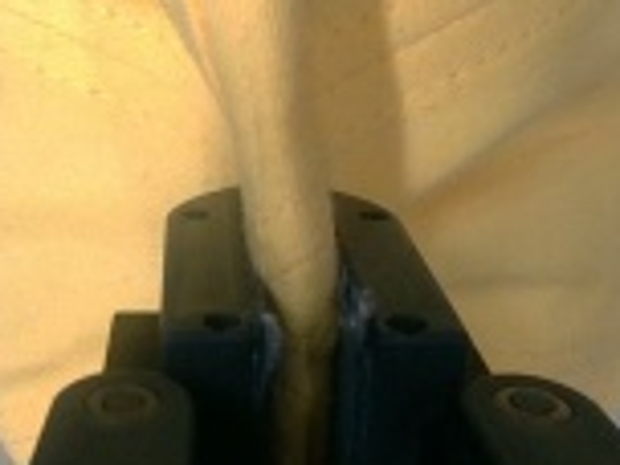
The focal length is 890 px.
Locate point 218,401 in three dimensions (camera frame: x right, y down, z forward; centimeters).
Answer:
(-0.9, 1.6, 8.2)

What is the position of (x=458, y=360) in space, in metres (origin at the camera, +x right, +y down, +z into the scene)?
(0.013, 0.012, 0.082)

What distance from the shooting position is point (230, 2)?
0.279 feet

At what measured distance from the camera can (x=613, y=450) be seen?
0.235 ft

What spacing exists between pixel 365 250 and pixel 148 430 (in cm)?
3.6

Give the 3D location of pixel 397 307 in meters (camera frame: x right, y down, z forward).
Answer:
(0.008, 0.007, 0.087)

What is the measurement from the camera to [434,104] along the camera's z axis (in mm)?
152

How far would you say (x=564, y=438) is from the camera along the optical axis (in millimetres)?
73

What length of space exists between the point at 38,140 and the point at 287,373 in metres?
0.07

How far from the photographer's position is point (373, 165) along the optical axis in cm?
14.8

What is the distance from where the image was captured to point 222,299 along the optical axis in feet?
0.28

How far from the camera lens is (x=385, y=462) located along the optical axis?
3.31 inches

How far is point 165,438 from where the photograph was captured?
7.0 cm

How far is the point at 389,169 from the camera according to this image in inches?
5.89

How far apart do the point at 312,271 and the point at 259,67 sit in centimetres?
2.1
